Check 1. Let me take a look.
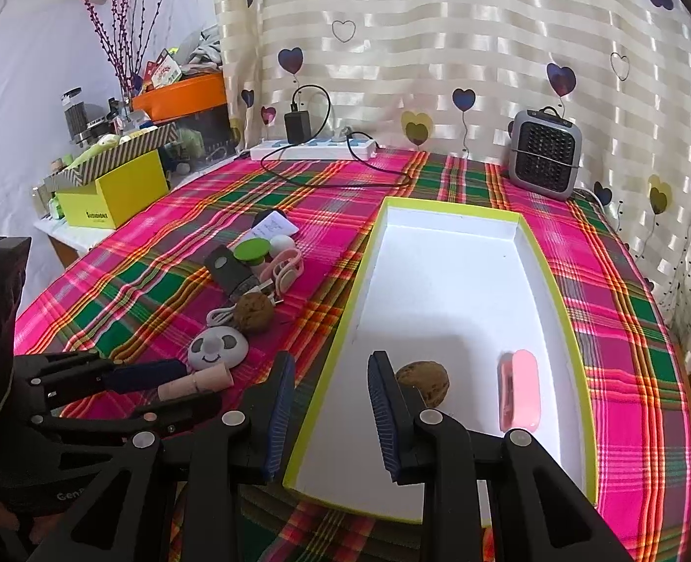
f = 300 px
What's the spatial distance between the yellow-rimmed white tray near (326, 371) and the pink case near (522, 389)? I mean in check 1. 10.8cm or so.
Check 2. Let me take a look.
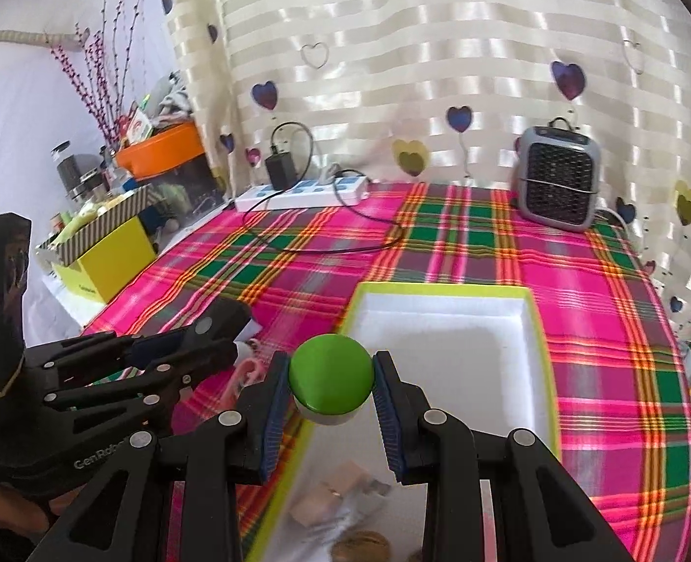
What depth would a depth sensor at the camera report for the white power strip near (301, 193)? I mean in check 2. The white power strip near (301, 193) sits about 50.5cm away.
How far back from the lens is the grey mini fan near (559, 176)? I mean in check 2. Depth: 29.6cm.
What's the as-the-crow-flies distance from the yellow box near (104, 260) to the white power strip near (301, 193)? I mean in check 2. Around 36.3cm, point to point.
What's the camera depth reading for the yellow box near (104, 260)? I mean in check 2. I'd say 38.4cm.
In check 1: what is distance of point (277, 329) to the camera Maybe 21.7cm.
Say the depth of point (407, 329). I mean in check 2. It's 25.4cm away.
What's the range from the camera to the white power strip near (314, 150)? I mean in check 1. The camera is 53.6cm from the white power strip near (314, 150).
